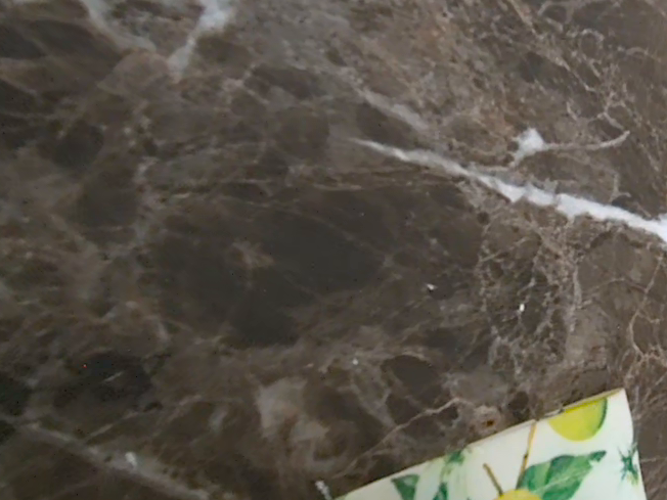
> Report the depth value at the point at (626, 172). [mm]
185 millimeters
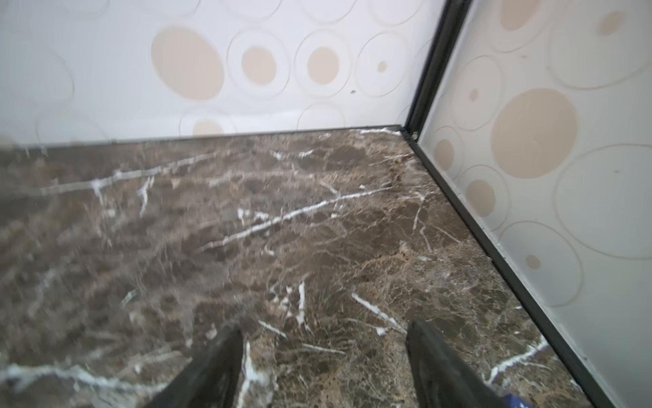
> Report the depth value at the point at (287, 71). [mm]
404 millimeters
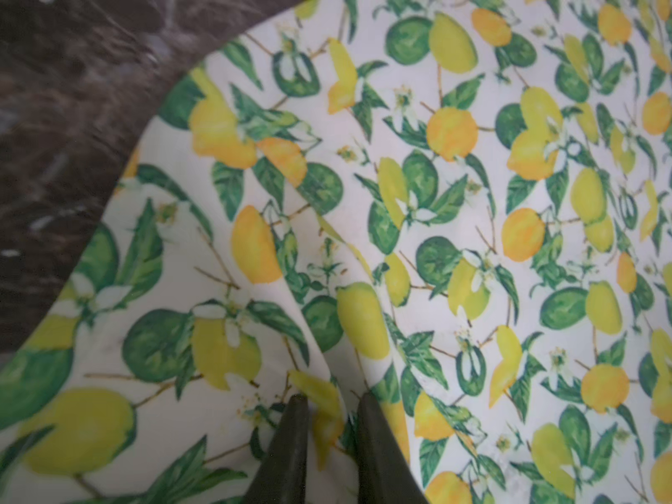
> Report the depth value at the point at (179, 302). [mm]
88 millimeters
